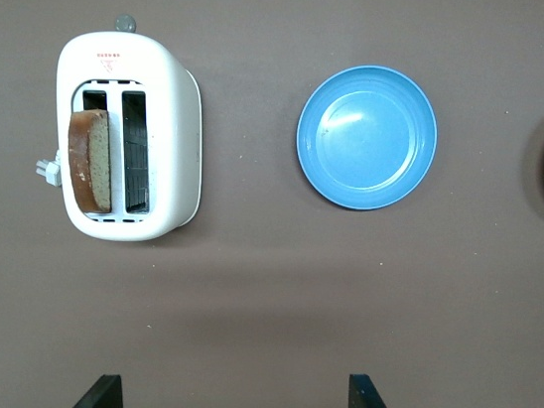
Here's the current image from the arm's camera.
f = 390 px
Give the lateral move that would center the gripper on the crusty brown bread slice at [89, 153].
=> Best guess: 15.3 cm left.
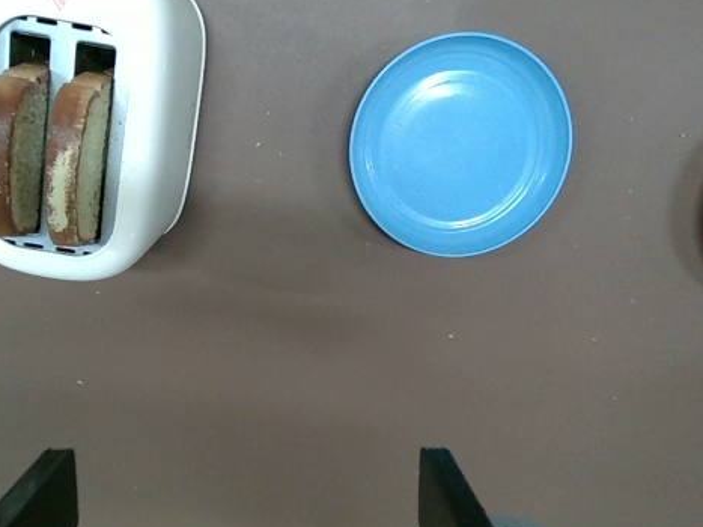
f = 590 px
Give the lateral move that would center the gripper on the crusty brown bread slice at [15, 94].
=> Best guess: 14.5 cm left.
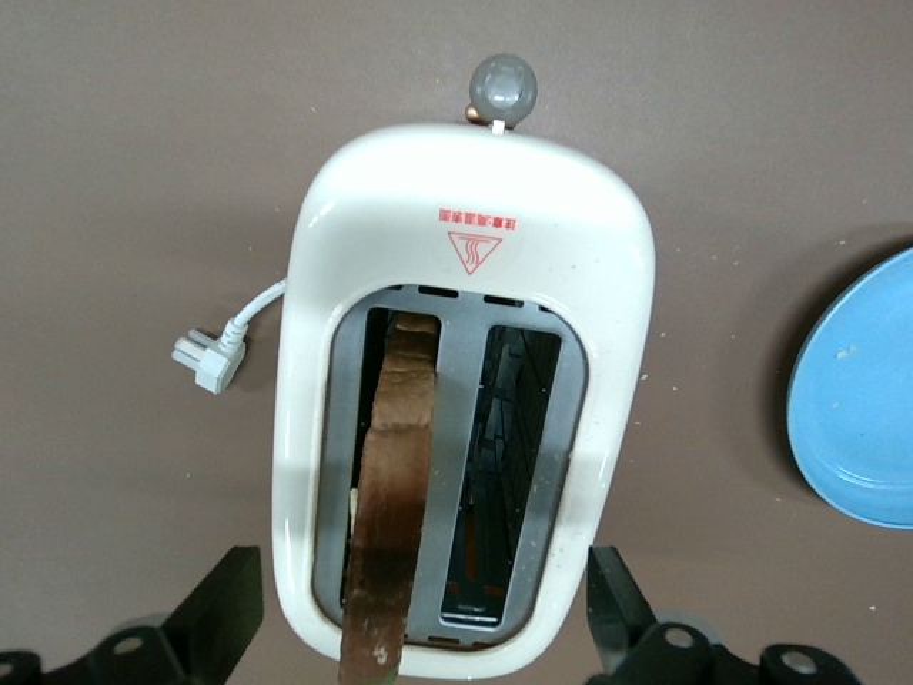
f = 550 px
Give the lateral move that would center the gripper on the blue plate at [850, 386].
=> Best guess: 26.1 cm right.
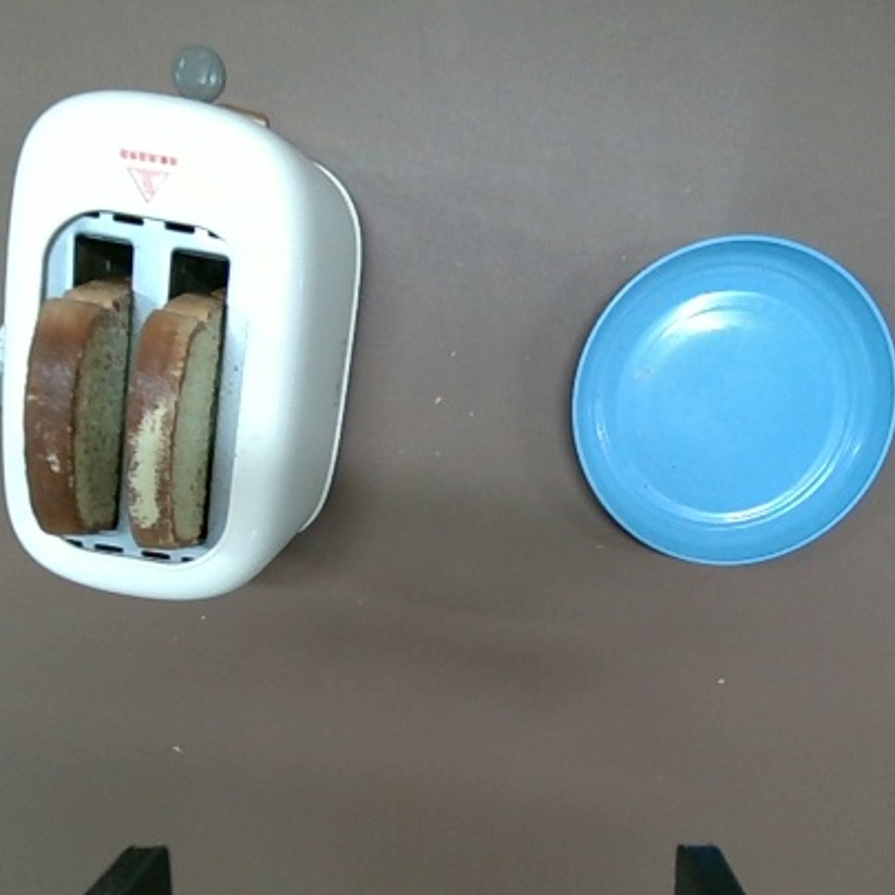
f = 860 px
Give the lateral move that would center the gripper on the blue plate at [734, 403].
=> Best guess: 16.8 cm right.
